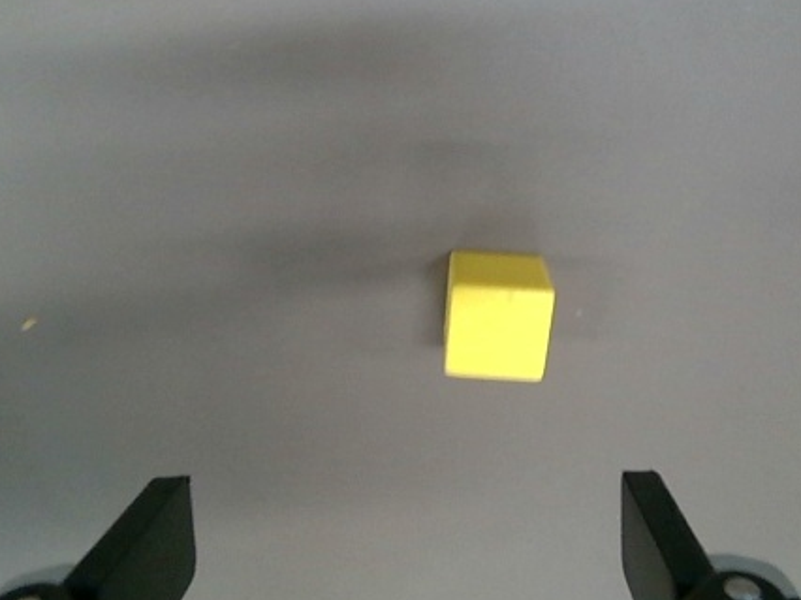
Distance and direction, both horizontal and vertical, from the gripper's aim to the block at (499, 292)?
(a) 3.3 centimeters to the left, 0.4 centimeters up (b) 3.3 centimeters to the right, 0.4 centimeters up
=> b
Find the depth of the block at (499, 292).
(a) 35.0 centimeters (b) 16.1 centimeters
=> a
